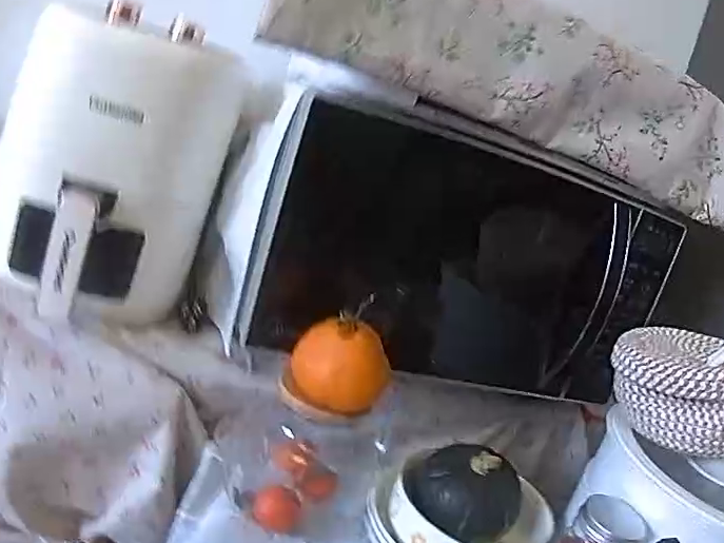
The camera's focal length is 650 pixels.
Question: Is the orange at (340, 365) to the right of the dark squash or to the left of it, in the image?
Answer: Left

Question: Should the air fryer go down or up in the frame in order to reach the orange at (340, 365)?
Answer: Down

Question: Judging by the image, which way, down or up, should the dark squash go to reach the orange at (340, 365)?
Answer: Up

